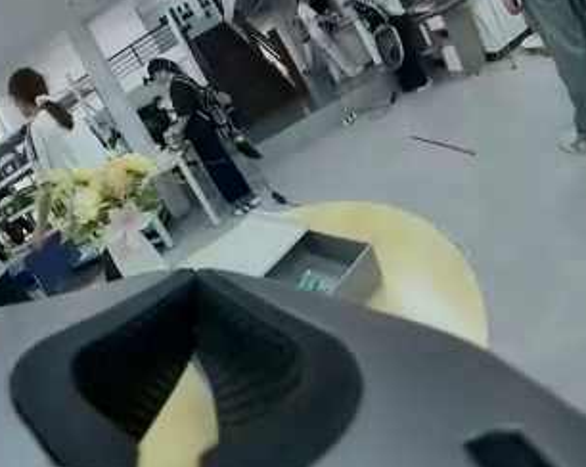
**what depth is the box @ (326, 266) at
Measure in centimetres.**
43.9

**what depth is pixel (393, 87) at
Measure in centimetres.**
311.7

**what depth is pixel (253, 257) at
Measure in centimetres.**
41.9

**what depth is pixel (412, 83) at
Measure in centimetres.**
288.4

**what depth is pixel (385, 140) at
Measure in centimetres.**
247.1

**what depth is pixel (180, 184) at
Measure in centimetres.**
328.5

